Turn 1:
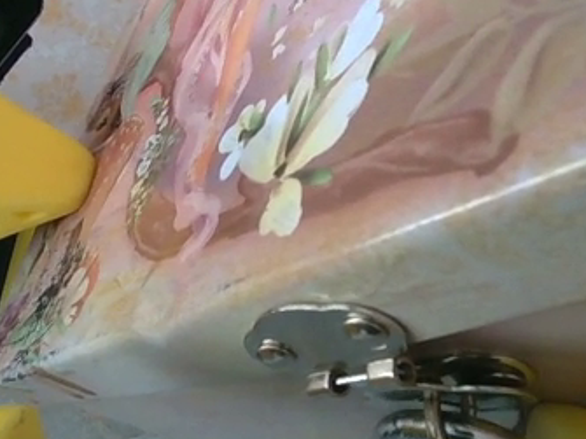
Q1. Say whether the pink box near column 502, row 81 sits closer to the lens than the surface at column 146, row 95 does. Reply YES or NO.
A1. YES.

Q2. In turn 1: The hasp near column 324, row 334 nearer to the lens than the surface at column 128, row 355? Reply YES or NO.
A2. YES.

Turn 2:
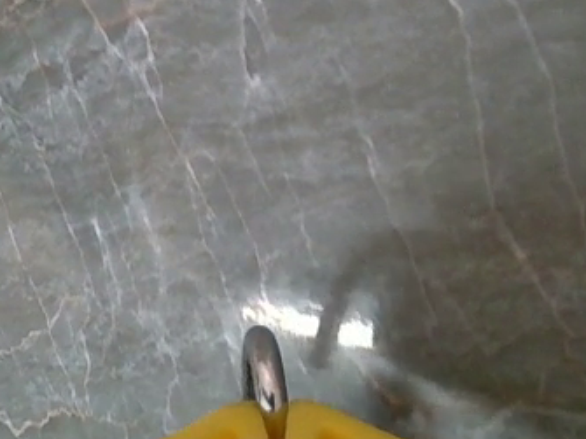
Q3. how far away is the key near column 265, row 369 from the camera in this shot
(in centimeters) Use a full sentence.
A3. The key near column 265, row 369 appears at a camera distance of 10.0 cm.

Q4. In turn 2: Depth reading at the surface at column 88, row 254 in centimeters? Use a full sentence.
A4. Relative to the camera, the surface at column 88, row 254 sits at a depth of 13.9 cm.

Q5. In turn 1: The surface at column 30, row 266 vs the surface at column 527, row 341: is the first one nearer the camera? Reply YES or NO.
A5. NO.

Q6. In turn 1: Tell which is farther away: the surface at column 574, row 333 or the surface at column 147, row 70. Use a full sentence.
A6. Of the pair the surface at column 574, row 333 and the surface at column 147, row 70, the one farther out is the surface at column 147, row 70.

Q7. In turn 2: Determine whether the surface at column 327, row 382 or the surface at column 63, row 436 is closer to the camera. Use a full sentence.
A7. Checking the surface at column 327, row 382 against the surface at column 63, row 436, the one with less depth is the surface at column 327, row 382.

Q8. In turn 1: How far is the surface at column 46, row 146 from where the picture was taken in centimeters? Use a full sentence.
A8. Measured from the camera, the surface at column 46, row 146 is 15.3 cm away.

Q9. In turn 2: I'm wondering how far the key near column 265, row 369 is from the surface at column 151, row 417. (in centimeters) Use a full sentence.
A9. distance from the surface at column 151, row 417 to the key near column 265, row 369 is roughly 5.1 cm

